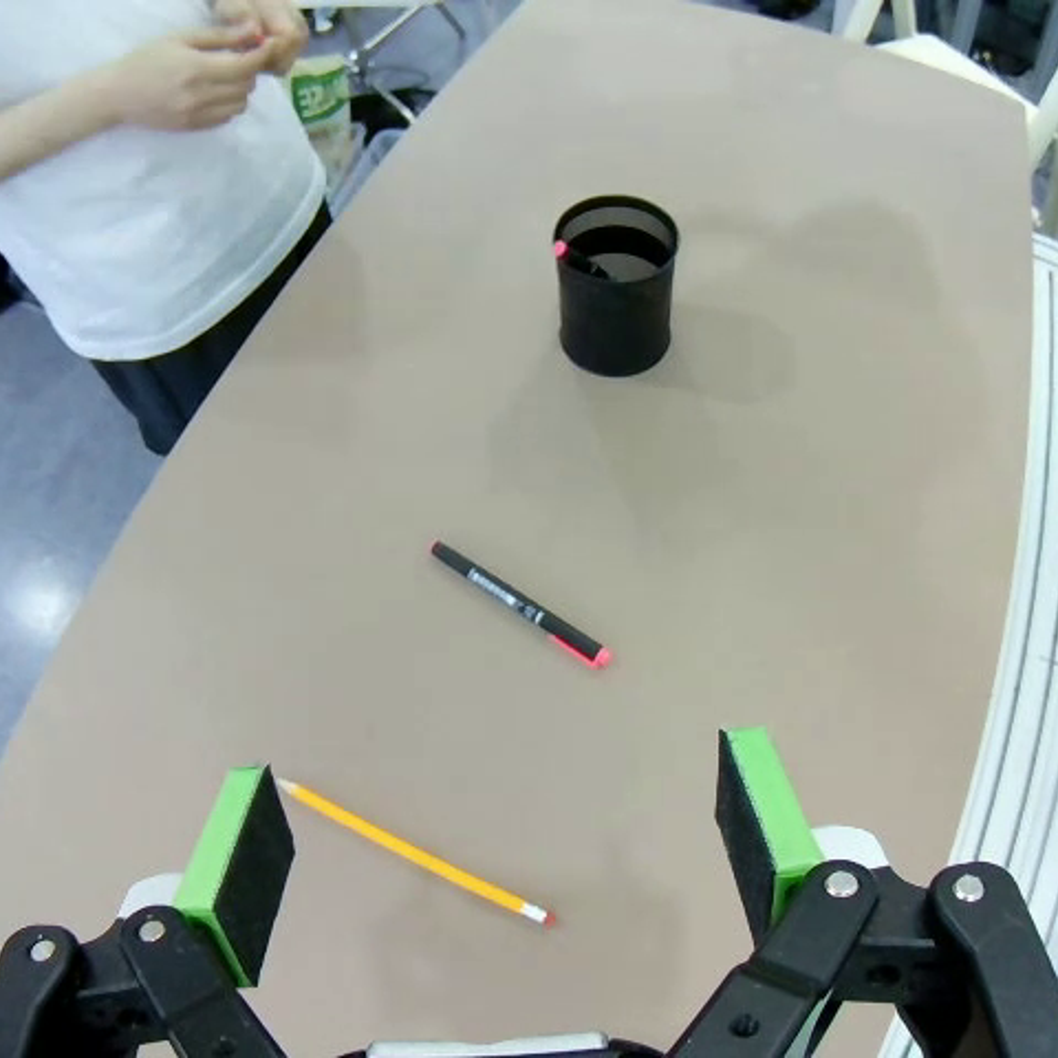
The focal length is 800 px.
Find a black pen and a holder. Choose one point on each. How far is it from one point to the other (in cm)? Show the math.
Black pen: pixel (519, 607), depth: about 49.0 cm
Holder: pixel (618, 289), depth: about 48.2 cm
Difference across the image: about 20.9 cm
Depth difference = 49.0 - 48.2 = 0.8 cm
Total distance = sqrt(difference across the image^2 + depth difference^2) = sqrt(20.9^2 + 0.8^2) = 20.9 cm
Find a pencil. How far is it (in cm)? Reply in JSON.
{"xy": [413, 851], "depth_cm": 43.6}
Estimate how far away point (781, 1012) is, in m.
0.07
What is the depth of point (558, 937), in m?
0.41
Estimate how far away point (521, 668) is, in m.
0.48
